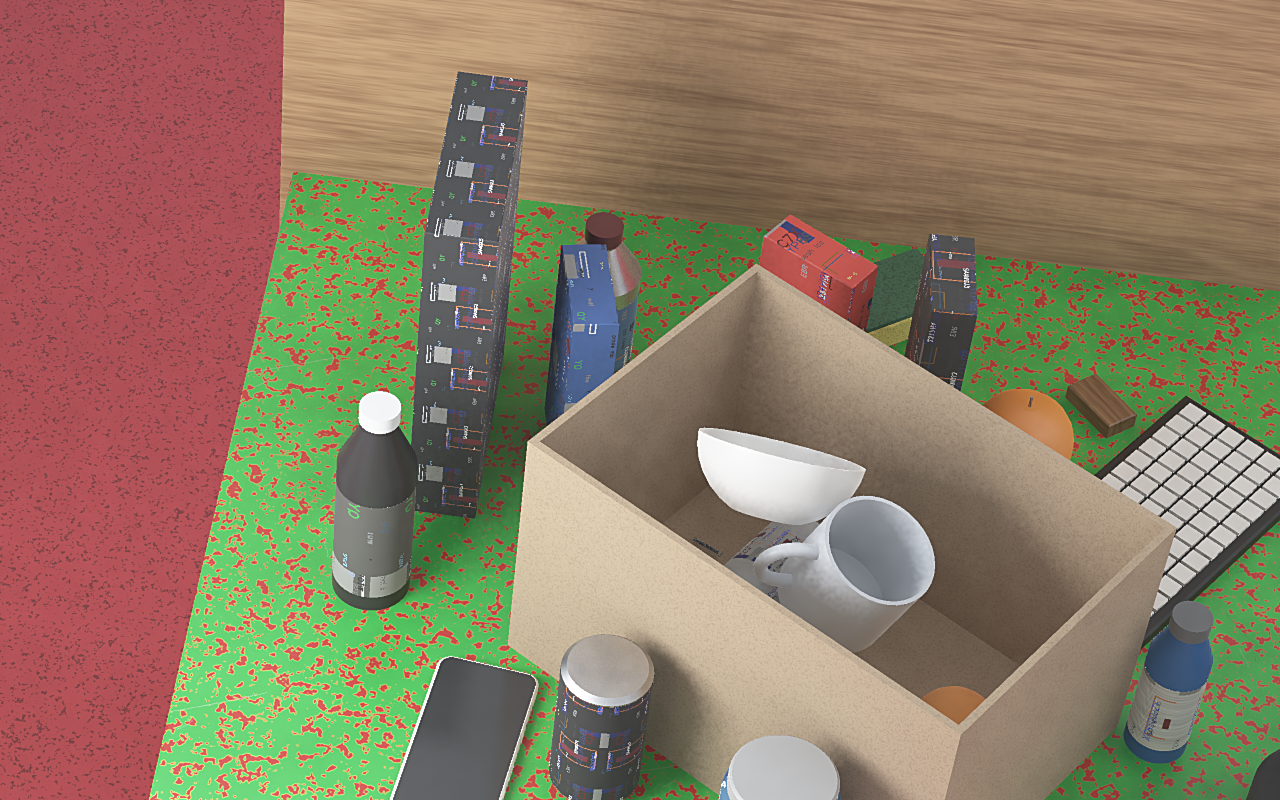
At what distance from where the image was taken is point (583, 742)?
242.6cm

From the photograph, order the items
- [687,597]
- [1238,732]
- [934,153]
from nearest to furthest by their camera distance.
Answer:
[687,597] < [1238,732] < [934,153]

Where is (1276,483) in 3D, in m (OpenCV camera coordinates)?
(0.508, 0.067, 2.749)

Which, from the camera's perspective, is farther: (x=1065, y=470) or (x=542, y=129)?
(x=542, y=129)

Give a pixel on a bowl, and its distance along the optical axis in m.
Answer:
(775, 476), 2.403 m

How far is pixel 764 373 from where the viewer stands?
8.618ft

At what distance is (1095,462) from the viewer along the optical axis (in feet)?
9.09

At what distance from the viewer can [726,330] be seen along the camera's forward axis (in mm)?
2581

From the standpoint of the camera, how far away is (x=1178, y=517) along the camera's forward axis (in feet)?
8.91

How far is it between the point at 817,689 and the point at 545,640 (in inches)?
10.69

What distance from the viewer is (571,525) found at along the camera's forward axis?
244.2cm

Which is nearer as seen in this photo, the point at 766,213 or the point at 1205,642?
the point at 1205,642

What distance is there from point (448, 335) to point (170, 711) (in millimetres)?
341

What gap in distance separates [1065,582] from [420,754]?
0.49m

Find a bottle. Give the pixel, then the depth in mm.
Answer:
[1171, 686], 2495 mm

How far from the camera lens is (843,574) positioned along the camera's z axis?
2496 millimetres

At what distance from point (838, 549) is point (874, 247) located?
48.8 cm

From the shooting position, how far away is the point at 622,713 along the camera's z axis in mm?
2402

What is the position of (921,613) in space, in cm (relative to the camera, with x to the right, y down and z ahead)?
(21.5, 16.3, 263.5)
